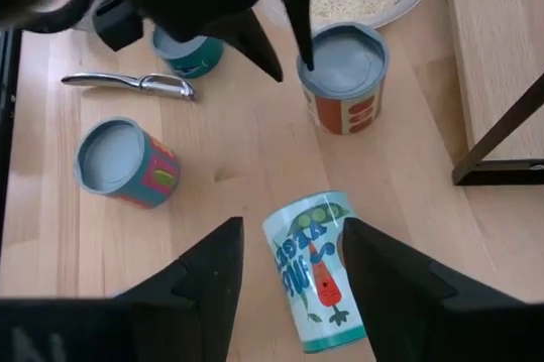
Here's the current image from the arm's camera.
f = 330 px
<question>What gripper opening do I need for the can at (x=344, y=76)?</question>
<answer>I'd estimate 5.7 centimeters.</answer>
